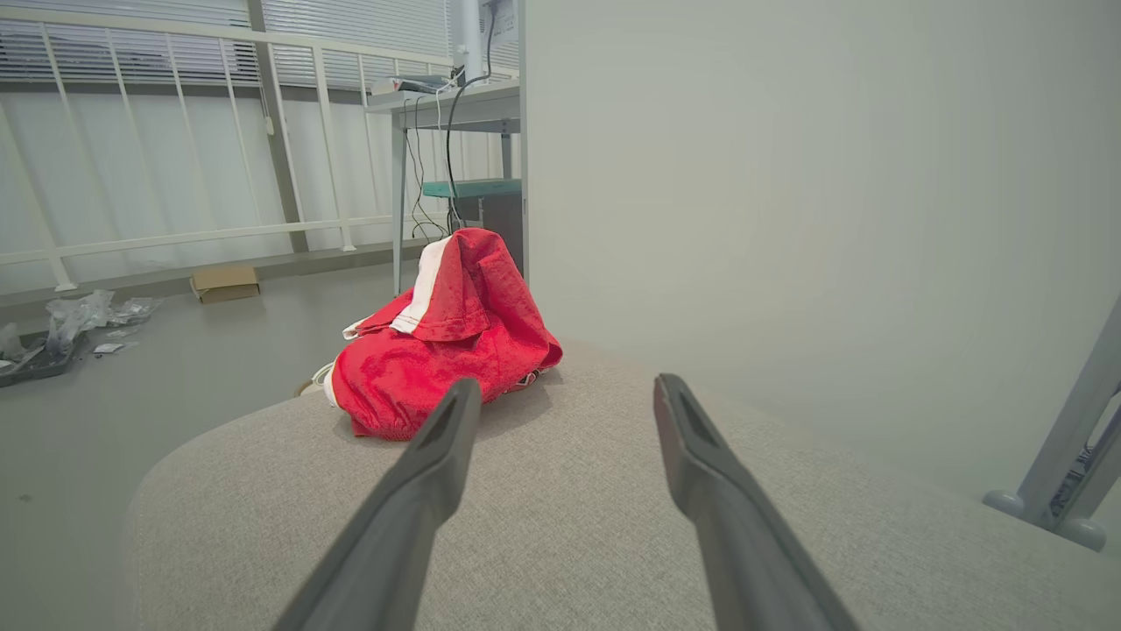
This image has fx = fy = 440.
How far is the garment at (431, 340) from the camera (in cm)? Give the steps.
True size ≈ 19.1 cm
Endpoints: (327, 397), (528, 288)
Size in the image = sqrt((528 - 327)^2 + (397 - 288)^2) = 229 px
Distance from the camera = focal length * true size / size in the image = 440 * 19.1 / 229 = 36.7 cm
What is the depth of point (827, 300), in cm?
60.6
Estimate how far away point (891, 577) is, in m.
0.243
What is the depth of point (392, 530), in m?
0.066
